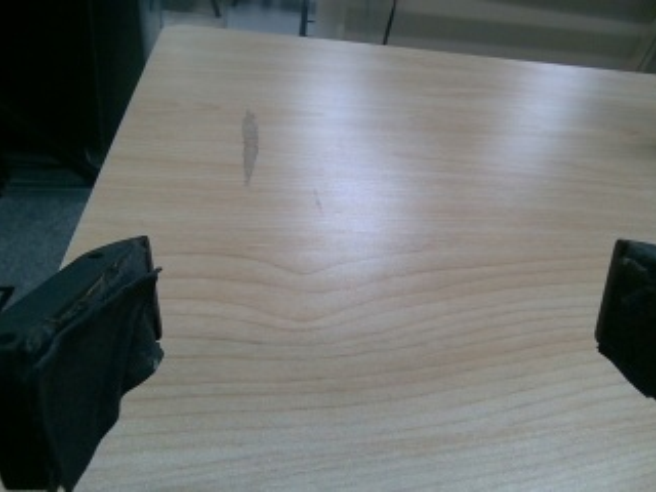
### Depth check: which is nearer the camera, the surface at <281, 201> or the surface at <265, 390>?
[a] the surface at <265, 390>
[b] the surface at <281, 201>
[a] the surface at <265, 390>

### Can you tell me whether the surface at <146, 464> or the surface at <648, 140> is closer to the camera?
[a] the surface at <146, 464>
[b] the surface at <648, 140>
[a] the surface at <146, 464>

### From where this photo was taken, how far away is the surface at <452, 31>?
[a] 69.4 cm
[b] 149.5 cm
[c] 322.0 cm
[d] 32.2 cm
[b] 149.5 cm

### Is distance camera to the surface at <425, 355> smaller than 20 cm?
[a] No
[b] Yes
[b] Yes

### The surface at <425, 355> is how far from the surface at <648, 140>?
[a] 142.1 cm
[b] 33.6 cm
[c] 54.3 cm
[d] 87.9 cm
[b] 33.6 cm

